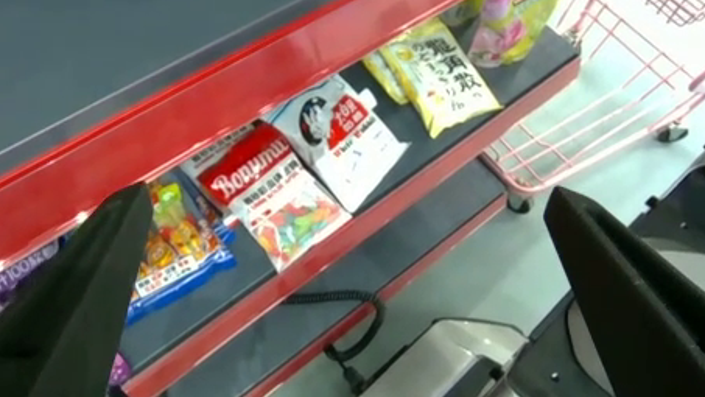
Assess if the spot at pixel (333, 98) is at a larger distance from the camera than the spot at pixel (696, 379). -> Yep.
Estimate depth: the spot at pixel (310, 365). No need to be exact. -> 1081 millimeters.
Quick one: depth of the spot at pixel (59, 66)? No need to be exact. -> 249 millimeters.
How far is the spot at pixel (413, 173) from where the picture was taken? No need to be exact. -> 746 millimeters.
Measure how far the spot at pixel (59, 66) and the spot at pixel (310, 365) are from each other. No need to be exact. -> 936 millimeters.
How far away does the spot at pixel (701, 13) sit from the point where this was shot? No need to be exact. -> 791 millimeters.
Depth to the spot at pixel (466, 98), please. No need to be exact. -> 796 millimeters.
